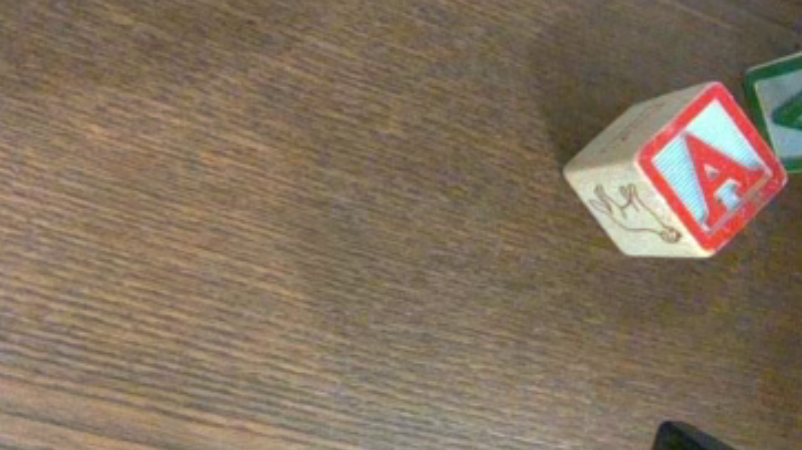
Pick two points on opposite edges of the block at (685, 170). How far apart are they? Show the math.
Real size: about 4.1 cm
Edge pixels: (605, 230), (748, 123)
Apparent size = sqrt((748 - 605)^2 + (230 - 123)^2) = 179 px
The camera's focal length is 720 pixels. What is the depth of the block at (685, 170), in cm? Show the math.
Distance from the camera = focal length * real size / apparent size = 720 * 4.1 / 179 = 16.5 cm
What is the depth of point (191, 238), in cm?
17.1
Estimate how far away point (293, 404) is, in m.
0.174
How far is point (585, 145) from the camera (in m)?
0.190
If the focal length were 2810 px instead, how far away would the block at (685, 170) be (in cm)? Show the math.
Distance from the camera = focal length * real size / apparent size = 2810 * 4.1 / 179 = 64.4 cm
